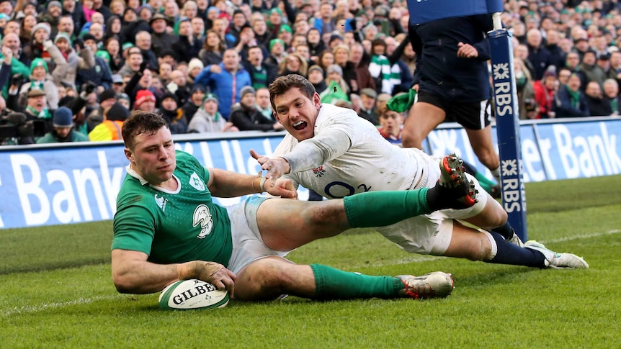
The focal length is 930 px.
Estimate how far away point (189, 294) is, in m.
4.930
